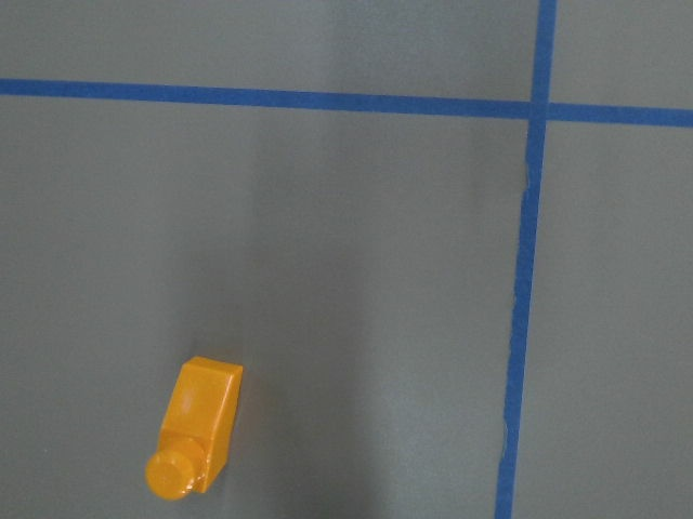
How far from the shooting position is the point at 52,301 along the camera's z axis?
315 millimetres

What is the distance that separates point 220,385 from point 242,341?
0.103 feet

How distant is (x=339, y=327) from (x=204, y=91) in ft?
0.539

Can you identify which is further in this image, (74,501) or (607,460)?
(74,501)

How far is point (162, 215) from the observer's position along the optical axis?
308 millimetres

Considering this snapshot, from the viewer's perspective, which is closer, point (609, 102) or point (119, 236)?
point (609, 102)

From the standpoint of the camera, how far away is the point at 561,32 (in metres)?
0.285

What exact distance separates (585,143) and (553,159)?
20 millimetres

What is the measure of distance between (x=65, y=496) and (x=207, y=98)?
269mm

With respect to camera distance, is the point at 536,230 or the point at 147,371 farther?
the point at 147,371

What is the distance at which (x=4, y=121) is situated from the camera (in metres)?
0.312

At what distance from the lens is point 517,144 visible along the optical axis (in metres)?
0.290

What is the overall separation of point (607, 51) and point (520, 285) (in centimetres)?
14.3

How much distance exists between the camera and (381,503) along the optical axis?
1.003 ft

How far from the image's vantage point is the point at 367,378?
0.303 metres

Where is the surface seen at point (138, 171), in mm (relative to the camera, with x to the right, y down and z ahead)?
(-129, -53, 307)

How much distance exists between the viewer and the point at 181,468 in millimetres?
256

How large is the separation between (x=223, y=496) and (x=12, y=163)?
0.247 m

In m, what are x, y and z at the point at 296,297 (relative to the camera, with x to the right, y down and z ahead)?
(-0.031, 0.024, 0.304)

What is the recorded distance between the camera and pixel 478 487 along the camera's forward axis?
0.988 feet

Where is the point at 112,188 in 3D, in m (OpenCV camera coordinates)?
(-0.146, -0.043, 0.309)
